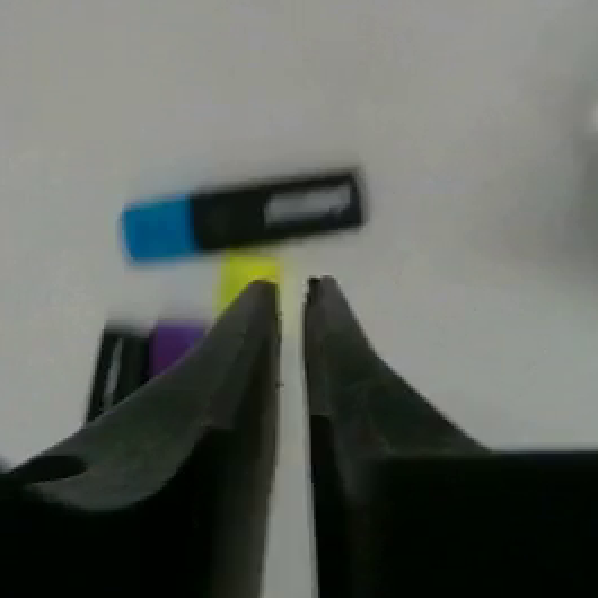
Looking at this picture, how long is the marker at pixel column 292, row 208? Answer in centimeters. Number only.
10.3

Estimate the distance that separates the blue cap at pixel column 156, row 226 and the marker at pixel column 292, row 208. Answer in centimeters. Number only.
5.9

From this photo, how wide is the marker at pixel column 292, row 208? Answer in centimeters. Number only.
2.4

